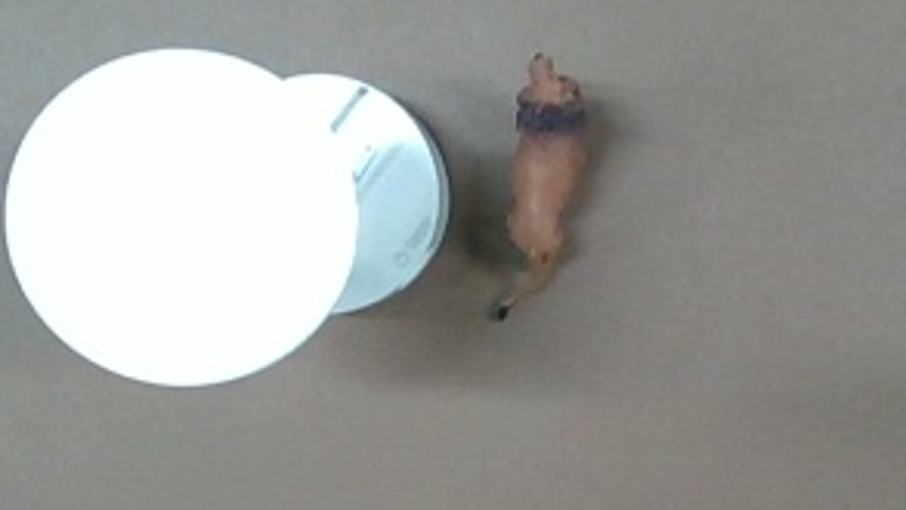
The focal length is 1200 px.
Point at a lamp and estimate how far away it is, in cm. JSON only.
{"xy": [199, 202], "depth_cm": 40.3}
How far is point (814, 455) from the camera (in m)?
0.634
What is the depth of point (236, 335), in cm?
40.6
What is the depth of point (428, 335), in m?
0.633
